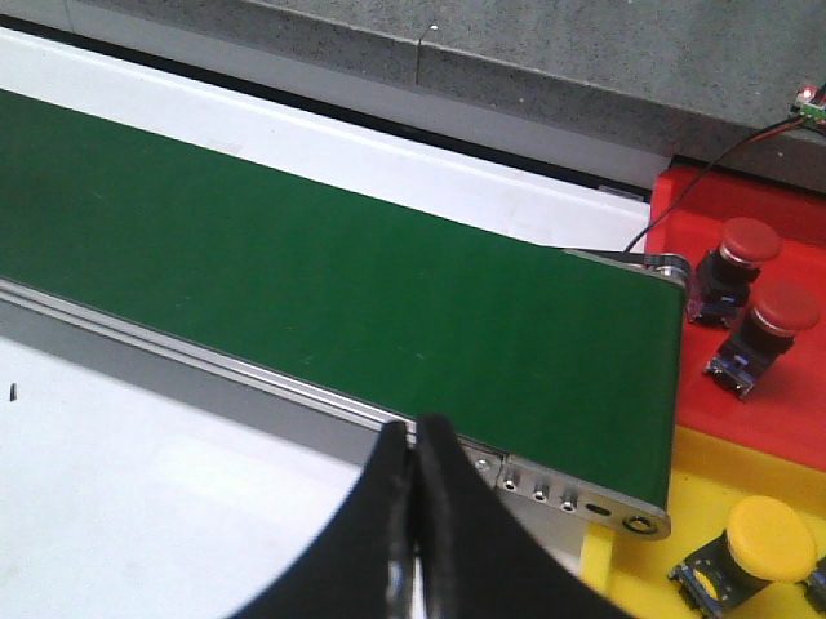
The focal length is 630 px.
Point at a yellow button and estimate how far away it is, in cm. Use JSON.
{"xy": [769, 538], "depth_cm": 27.8}
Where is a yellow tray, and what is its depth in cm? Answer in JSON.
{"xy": [715, 471], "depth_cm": 37.4}
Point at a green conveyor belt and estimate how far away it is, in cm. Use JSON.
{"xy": [414, 312], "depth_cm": 36.0}
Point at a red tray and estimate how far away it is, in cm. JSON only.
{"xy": [781, 418], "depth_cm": 40.7}
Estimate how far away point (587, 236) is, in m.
0.515
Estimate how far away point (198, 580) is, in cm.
32.7
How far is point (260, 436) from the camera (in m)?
0.381
